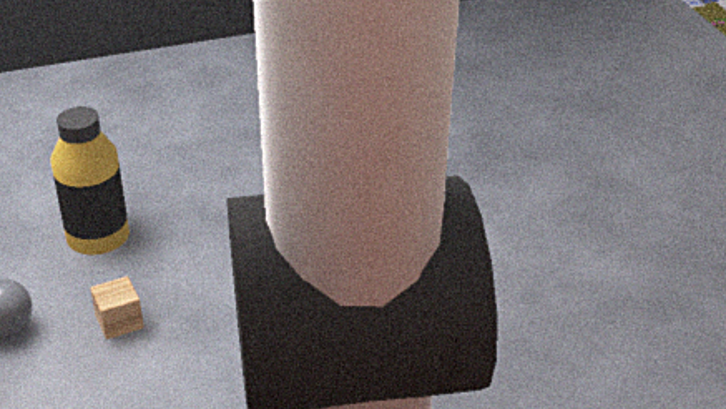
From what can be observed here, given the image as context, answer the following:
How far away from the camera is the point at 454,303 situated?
480mm

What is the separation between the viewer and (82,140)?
0.80 metres

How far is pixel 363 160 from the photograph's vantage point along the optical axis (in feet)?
1.39

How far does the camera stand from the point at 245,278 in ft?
1.54

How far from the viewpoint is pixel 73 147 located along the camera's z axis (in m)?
0.80

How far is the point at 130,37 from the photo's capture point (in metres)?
1.09

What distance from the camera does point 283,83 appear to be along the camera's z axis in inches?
16.29

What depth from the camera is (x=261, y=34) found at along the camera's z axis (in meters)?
0.41

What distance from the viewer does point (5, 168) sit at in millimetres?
940
